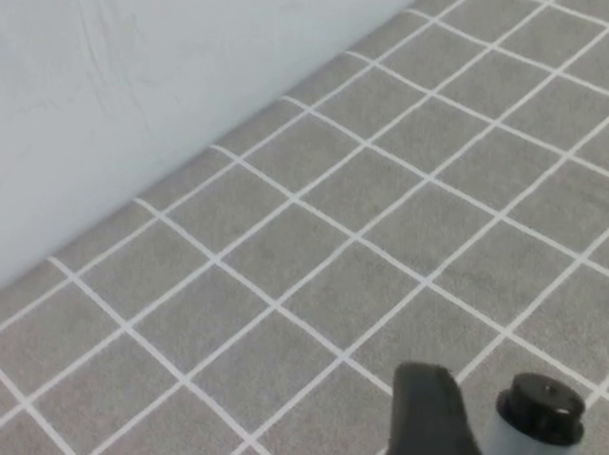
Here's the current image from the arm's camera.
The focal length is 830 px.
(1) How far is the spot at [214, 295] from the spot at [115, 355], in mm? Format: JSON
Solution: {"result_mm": 46}
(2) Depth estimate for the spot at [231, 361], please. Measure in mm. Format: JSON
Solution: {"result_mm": 322}
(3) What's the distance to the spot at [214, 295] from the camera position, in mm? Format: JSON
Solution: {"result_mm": 346}
